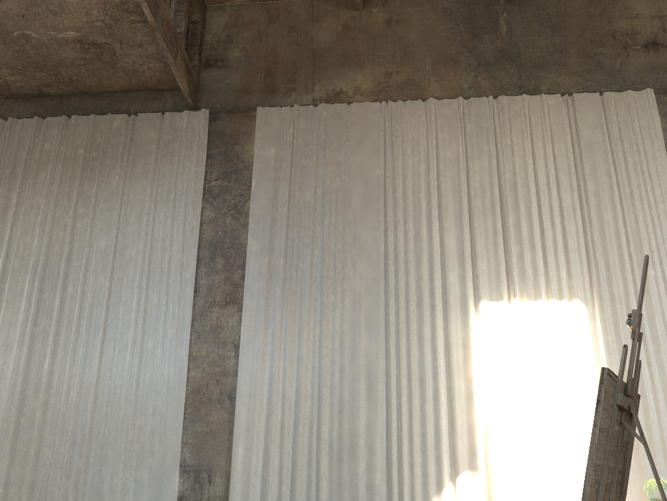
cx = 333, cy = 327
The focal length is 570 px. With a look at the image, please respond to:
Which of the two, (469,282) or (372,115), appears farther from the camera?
(372,115)

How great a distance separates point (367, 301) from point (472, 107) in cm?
446

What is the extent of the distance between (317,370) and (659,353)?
565cm

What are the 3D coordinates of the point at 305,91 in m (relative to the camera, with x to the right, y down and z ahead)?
(-0.58, -4.86, 11.75)

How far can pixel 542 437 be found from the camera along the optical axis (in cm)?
915

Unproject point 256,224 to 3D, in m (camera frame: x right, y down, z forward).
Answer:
(-1.44, -1.93, 10.72)

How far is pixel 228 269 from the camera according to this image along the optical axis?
1067 cm

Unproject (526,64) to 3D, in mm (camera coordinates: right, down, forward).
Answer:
(3885, -5298, 11516)

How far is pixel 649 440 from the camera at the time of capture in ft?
29.5

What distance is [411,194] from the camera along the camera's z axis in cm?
1069

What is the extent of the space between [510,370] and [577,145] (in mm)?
4595

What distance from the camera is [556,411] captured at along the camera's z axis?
9.29m

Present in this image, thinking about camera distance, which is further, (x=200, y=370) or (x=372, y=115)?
(x=372, y=115)

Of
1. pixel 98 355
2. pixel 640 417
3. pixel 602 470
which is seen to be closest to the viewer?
pixel 602 470

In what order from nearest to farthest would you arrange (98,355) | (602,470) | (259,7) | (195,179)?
1. (602,470)
2. (98,355)
3. (195,179)
4. (259,7)

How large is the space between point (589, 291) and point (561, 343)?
1.10 m

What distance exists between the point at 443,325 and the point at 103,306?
6167mm

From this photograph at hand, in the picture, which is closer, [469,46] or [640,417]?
[640,417]

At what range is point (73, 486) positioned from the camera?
9.54 m

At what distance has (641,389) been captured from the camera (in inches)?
364

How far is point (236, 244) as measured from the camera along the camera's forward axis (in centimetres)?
1081

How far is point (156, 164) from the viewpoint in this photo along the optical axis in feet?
37.2

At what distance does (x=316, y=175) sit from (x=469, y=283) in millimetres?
3567
